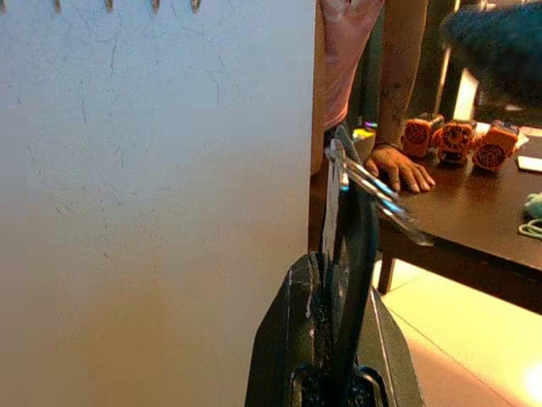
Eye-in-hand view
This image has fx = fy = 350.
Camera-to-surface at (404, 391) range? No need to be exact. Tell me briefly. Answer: That's 63 millimetres.
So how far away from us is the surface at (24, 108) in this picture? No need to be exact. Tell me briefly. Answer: Around 302 millimetres.
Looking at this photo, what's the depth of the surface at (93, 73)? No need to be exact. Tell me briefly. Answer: About 320 millimetres from the camera.
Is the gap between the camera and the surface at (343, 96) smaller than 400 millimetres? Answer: No.
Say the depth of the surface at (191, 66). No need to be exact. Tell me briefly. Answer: Approximately 369 millimetres.
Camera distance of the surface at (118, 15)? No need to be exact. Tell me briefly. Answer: Depth: 312 millimetres.
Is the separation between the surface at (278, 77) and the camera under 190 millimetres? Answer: No.
